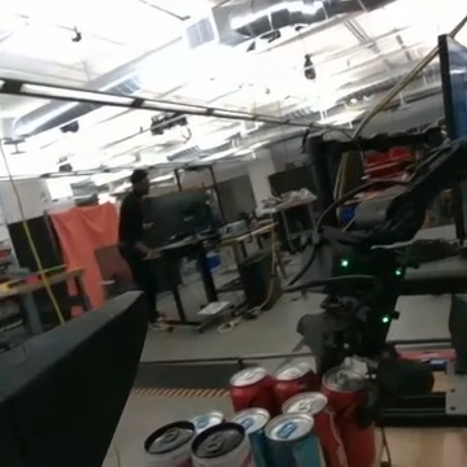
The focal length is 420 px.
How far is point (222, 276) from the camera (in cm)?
539.7
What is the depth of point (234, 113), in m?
5.365
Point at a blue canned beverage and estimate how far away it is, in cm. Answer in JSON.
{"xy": [291, 428], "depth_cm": 42.8}
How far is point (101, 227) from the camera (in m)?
5.186
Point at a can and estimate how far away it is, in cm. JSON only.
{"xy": [167, 445], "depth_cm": 42.0}
